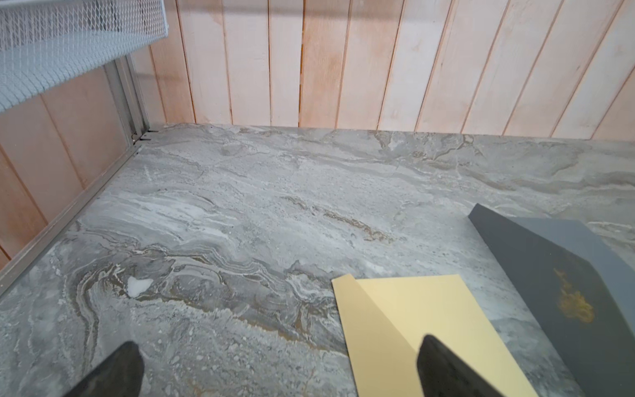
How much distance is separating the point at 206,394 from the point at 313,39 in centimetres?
41.2

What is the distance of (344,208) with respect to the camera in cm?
31.5

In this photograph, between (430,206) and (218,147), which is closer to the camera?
(430,206)

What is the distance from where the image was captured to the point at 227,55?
0.407 m

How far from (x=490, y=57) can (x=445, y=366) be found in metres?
0.472

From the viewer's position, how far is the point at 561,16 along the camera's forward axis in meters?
0.416

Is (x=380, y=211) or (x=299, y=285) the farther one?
(x=380, y=211)

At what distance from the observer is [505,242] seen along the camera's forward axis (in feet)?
0.899

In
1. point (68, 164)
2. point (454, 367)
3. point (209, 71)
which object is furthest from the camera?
point (209, 71)

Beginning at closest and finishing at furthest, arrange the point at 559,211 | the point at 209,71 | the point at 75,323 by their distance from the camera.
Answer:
1. the point at 75,323
2. the point at 559,211
3. the point at 209,71

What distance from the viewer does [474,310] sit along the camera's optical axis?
23.8 centimetres

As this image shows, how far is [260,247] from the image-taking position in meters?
0.261

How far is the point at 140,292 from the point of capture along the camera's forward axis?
0.211 meters

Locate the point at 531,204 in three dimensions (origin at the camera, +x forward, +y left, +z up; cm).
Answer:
(35.4, -24.0, -0.6)

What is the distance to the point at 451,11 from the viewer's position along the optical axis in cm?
40.2

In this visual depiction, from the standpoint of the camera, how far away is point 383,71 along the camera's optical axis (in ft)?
1.432

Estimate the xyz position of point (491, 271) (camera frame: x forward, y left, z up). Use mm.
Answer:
(272, -151, -60)

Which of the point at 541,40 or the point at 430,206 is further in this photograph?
the point at 541,40

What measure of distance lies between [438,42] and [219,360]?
1.503ft

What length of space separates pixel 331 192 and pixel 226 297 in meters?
0.168

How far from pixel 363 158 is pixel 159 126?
333 millimetres

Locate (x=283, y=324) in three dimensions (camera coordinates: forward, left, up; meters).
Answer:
(0.207, 0.027, -0.087)

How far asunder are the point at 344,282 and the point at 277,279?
2.22 inches
